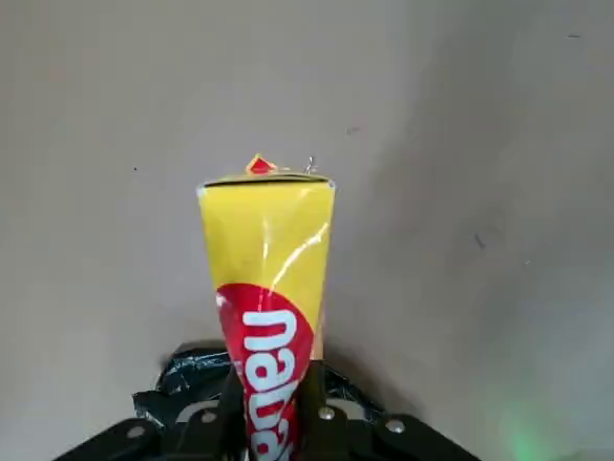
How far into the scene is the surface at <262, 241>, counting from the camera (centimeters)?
Around 10.7 cm.
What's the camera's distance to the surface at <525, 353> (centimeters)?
50.3 cm or so.
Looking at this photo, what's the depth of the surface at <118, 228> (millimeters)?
515 mm.
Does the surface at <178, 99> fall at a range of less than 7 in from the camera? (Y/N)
N
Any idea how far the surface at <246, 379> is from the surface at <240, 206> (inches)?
~1.9 in
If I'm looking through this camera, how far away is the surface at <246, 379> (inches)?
4.5 in from the camera.
